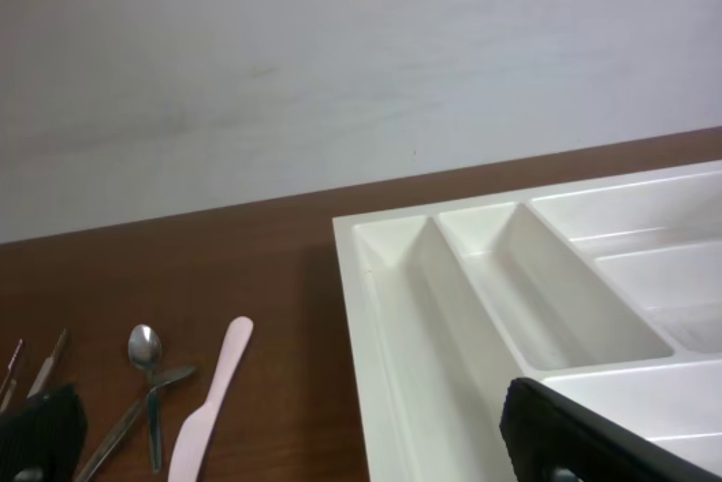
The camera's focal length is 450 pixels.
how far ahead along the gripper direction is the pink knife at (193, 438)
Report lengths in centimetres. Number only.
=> 14
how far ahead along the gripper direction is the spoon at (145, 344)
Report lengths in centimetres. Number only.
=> 22
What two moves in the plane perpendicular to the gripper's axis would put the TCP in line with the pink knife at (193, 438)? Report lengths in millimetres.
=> left: 70 and down: 177
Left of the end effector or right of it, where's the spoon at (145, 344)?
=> left
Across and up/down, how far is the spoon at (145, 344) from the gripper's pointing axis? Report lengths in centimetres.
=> left: 13 and down: 16
